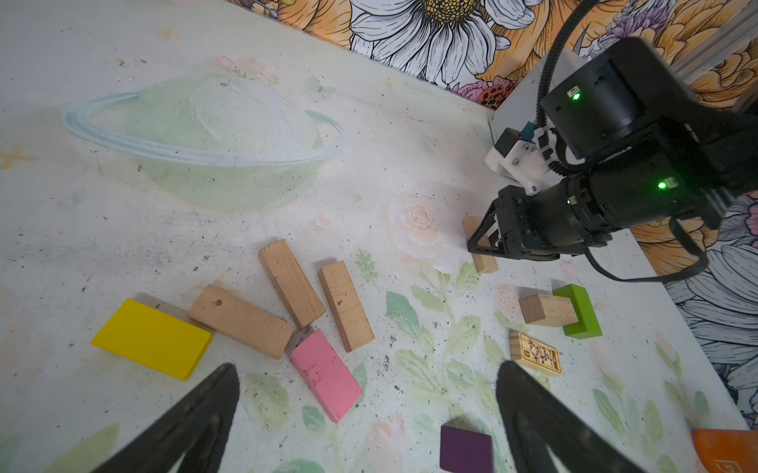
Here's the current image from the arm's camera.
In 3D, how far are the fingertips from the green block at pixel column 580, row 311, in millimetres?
around 379 mm
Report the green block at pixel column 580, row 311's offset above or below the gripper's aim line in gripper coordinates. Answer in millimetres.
160 mm down
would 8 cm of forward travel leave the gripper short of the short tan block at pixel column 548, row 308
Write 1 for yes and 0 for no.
1
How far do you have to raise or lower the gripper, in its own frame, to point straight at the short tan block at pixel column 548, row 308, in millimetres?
141 mm down
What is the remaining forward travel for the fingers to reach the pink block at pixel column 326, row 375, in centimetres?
around 7.9 cm
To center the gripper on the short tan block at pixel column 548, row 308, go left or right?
right
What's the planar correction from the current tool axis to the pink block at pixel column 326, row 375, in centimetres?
3.3 cm left; 10.5 cm down
